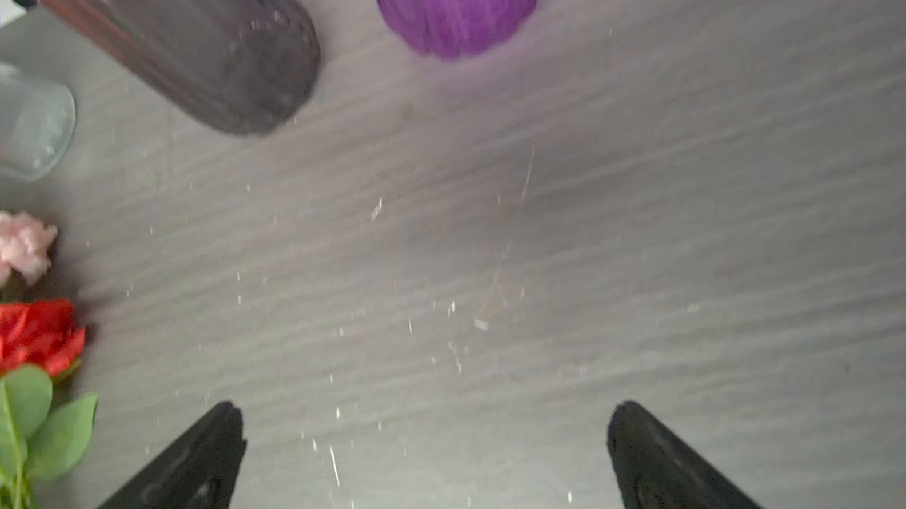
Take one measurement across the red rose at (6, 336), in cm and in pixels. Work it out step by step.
Actual span ~ 4.4 cm
Edge pixels: (4, 303), (9, 370)
Span in the image = sqrt((9 - 4)**2 + (370 - 303)**2) = 67 px
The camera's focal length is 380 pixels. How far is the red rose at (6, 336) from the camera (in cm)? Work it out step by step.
Depth = focal length * actual span / span in the image = 380 * 4.4 / 67 = 25.0 cm
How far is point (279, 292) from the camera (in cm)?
24.6
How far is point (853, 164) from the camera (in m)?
0.172
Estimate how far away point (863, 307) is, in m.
0.161
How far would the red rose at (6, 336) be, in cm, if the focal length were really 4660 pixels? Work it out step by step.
Depth = focal length * actual span / span in the image = 4660 * 4.4 / 67 = 306.0 cm
